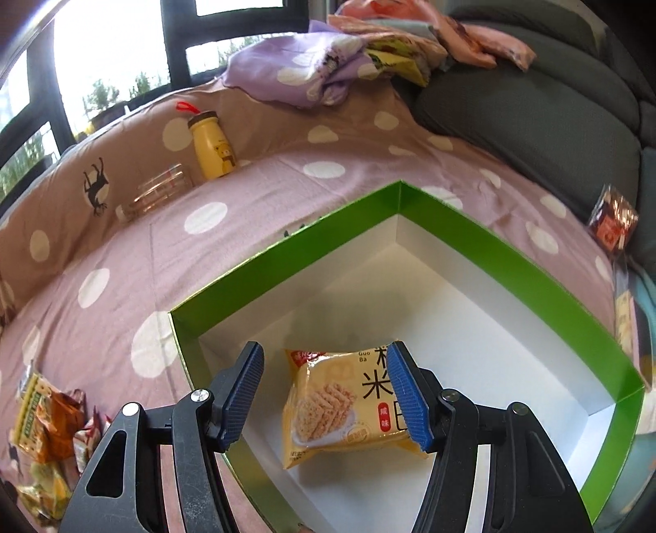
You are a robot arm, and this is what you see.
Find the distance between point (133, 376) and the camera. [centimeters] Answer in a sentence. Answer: Looking through the camera, point (133, 376) is about 17.4 cm away.
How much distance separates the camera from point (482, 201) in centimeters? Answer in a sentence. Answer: Point (482, 201) has a depth from the camera of 33.1 cm.
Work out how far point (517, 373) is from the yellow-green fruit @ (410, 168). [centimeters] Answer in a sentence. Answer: I'd need a view that shows the yellow-green fruit, and this one doesn't.
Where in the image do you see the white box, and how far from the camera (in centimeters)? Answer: (471, 328), 18.3 cm
